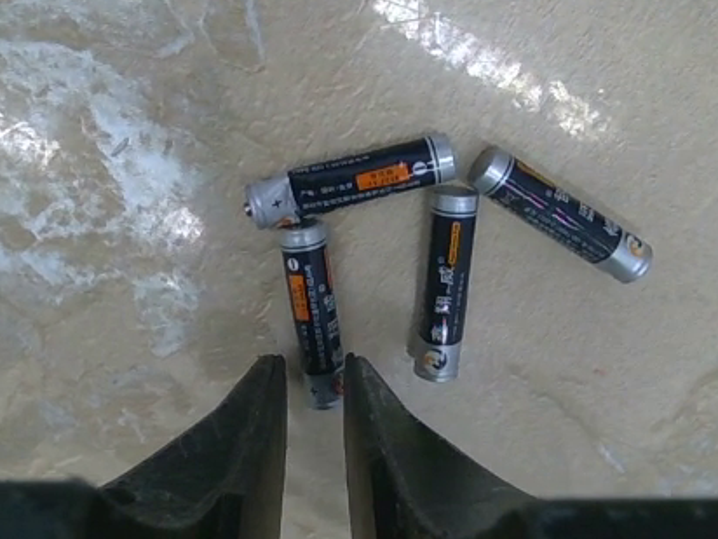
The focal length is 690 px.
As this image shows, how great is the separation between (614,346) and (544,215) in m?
0.042

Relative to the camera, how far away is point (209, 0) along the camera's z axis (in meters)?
0.131

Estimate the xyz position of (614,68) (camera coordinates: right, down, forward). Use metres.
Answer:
(0.051, -0.041, 0.142)

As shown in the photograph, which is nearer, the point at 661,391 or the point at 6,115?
the point at 6,115

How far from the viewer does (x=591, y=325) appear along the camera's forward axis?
0.161 metres

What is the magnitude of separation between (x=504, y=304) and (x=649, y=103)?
0.051 metres

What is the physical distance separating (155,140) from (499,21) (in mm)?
72

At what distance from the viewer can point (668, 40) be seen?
0.141 metres

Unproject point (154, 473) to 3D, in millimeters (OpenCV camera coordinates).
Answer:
(-25, 25, 81)

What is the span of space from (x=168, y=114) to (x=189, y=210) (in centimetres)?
2.0

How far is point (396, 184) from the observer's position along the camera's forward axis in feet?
0.450

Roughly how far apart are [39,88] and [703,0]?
0.133 m

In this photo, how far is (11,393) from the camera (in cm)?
15.5

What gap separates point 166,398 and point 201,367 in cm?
1.2

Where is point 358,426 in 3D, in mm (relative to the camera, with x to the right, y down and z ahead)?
(0, 25, 110)

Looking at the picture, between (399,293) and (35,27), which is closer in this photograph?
(35,27)

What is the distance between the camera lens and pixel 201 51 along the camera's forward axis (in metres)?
0.134

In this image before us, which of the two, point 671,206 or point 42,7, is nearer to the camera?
point 42,7

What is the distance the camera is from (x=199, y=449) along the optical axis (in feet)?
0.295

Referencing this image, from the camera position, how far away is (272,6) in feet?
0.435

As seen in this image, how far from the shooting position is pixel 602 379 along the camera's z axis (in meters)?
0.166
